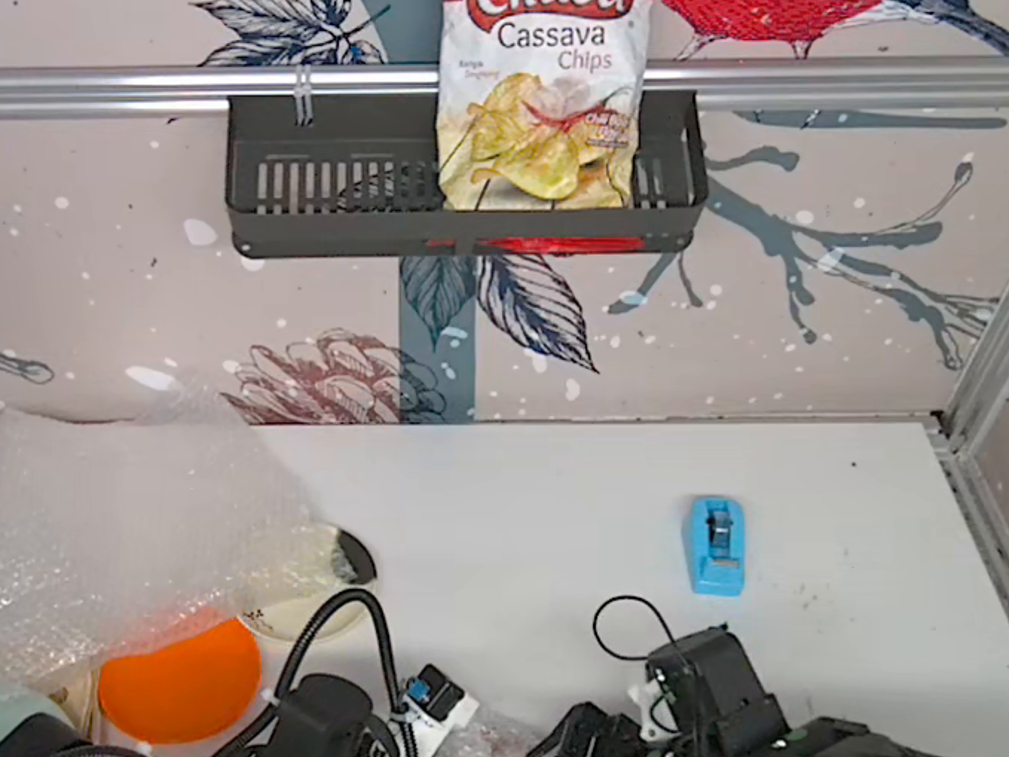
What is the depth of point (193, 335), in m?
1.171
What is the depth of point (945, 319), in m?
1.167
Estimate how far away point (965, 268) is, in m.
1.112
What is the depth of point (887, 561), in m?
1.114
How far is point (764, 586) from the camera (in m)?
1.091
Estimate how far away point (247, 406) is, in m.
1.250
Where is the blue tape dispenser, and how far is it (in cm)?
(719, 537), 108.0 cm
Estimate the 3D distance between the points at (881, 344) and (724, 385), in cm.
17.3
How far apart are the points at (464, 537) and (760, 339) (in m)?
0.408
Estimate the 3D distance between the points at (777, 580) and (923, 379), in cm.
33.1
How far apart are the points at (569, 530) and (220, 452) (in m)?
0.389
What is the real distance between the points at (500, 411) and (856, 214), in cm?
42.2
